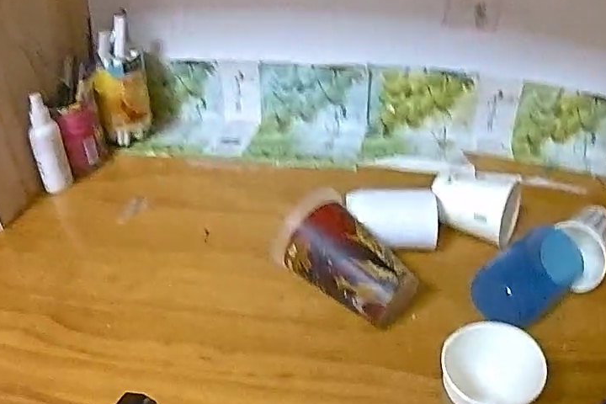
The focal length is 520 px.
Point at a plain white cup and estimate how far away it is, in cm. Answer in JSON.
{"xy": [472, 205], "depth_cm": 52.3}
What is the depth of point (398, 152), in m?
0.690
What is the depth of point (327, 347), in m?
0.434
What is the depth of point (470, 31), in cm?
62.3
